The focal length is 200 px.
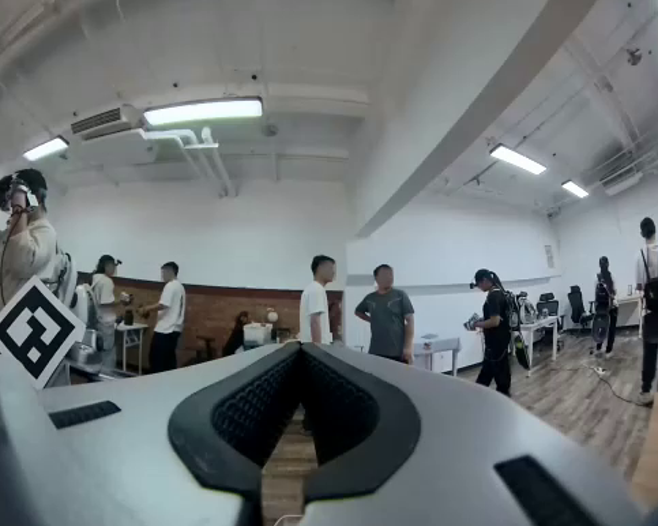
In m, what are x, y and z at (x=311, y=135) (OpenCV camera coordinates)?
(-0.202, -1.678, 2.404)

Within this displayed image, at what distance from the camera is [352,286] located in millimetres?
2855

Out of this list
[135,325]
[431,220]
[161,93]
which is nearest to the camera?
[161,93]

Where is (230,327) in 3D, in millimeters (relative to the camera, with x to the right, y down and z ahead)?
(-1302, 903, 2554)

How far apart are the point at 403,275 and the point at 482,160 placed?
7.340 feet

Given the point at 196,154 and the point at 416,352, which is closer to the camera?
the point at 196,154

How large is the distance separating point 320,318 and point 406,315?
82.3 centimetres

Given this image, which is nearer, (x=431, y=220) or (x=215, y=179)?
(x=215, y=179)

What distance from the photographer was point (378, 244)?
10.107ft

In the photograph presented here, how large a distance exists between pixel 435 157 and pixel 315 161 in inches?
75.51

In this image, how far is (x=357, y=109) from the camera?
1962 mm

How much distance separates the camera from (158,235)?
2449mm

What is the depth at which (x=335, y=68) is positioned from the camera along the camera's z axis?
1558mm

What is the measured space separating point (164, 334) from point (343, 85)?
3.354 m

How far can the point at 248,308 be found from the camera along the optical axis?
2642 millimetres

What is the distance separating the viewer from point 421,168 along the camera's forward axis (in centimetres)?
135.1

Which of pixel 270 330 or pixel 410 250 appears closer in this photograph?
pixel 270 330

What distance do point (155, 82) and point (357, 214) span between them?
2.962 meters

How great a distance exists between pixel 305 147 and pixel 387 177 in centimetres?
144.7

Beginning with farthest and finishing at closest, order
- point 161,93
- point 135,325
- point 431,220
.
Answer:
point 431,220 → point 135,325 → point 161,93

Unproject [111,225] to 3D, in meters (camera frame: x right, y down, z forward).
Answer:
(-3.553, -0.530, 2.250)

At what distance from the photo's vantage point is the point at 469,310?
130.20 inches

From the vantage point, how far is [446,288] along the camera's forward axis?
3254 millimetres
